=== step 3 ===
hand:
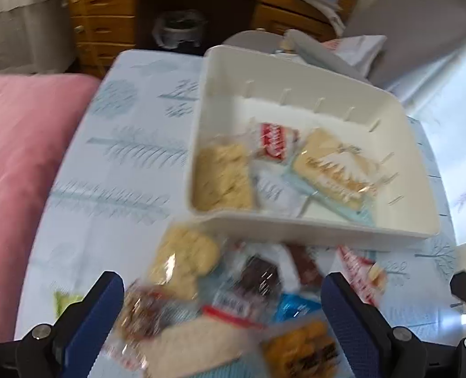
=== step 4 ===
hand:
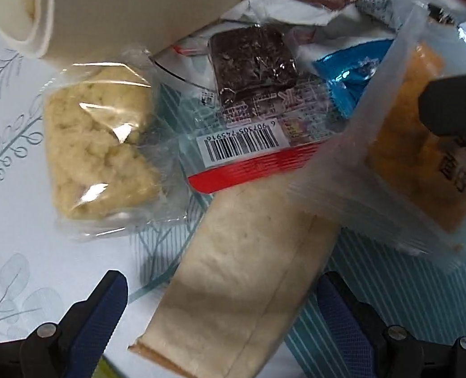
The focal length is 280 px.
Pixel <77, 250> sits 13.1 cm from the camera.
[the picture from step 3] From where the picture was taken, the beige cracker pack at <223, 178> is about 30.4 cm away.
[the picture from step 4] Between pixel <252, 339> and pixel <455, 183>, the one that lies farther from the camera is pixel <252, 339>.
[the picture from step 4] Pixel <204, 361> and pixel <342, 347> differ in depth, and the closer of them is pixel <342, 347>.
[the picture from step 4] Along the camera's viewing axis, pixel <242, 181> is 11.9 cm out.
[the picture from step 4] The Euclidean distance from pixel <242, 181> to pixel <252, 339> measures 7.0 cm.
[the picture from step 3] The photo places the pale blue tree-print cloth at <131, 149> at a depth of 34.9 cm.
